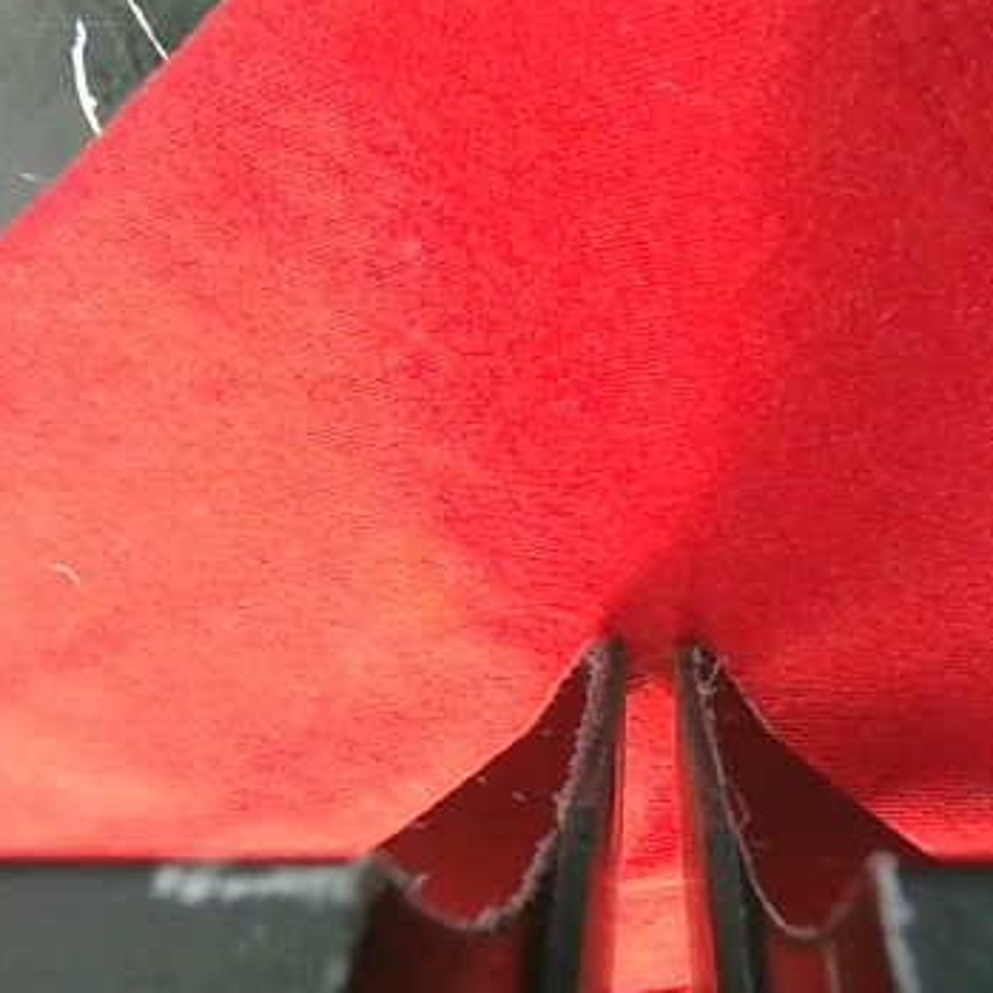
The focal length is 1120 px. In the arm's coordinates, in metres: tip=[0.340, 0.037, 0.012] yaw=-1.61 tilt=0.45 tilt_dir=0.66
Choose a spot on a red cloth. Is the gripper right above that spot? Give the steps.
Red cloth: pixel (778, 251)
Going straight down, the gripper lands at: (646, 672)
Gap right in the image ≈ 0.016 m
Gap up in the image ≈ 0.059 m
Image right, in the arm's axes = (cos(yaw), sin(yaw)) = (cos(-1.61), sin(-1.61)) = (-0.039, -0.999)
Image up, in the arm's axes = (-sin(yaw), cos(yaw)) = (0.999, -0.039)
Move = gap right * image right + gap up * image up = 0.016 * (-0.039, -0.999) + 0.059 * (0.999, -0.039) = (0.058, -0.018) m
Target = tip + move = (0.340, 0.037) + (0.058, -0.018) = (0.398, 0.019) m
Length of the move = sqrt(0.058^2 + (-0.018)^2) = 0.061 m
Lined up (within 0.02 m)? 0.061 >= 0.02, so no
